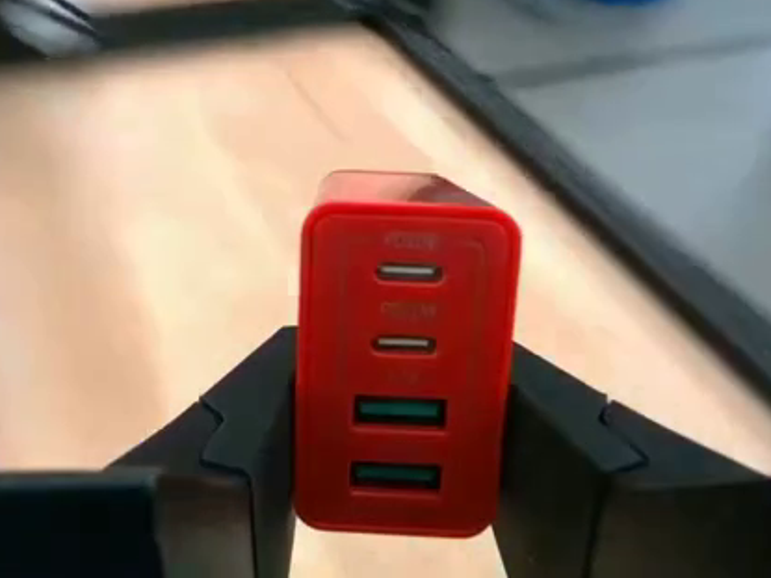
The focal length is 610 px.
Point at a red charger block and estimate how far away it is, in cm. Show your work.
Position in the image: (411, 246)
Opposite edges: (298, 347), (509, 359)
Size in pixels = √((509 − 298)² + (359 − 347)²) = 211 px
Actual size ≈ 2.7 cm
Depth = focal length × actual size / size in pixels = 610 × 2.7 / 211 = 7.8 cm
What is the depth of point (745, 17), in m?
2.79
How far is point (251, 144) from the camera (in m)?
0.47
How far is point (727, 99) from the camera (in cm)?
225.2
